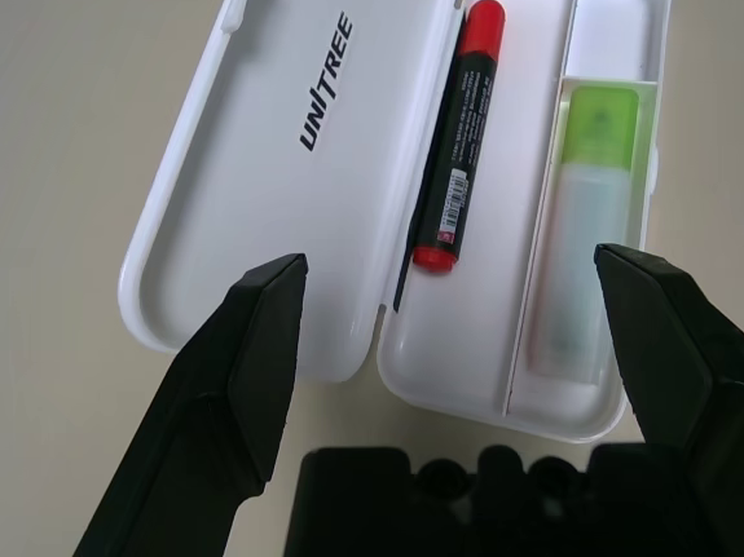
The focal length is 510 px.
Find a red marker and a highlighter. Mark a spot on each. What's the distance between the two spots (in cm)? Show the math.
Red marker: pixel (453, 138), depth: about 20.1 cm
Highlighter: pixel (580, 233), depth: about 18.7 cm
Gap in the image plane: about 5.9 cm
Depth gap = 20.1 - 18.7 = 1.4 cm
Straight-line distance = sqrt(gap in the image plane^2 + depth gap^2) = sqrt(5.9^2 + 1.4^2) = 6.1 cm
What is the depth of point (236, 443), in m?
0.08
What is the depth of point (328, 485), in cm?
6.1
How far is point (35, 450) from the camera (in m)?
0.21
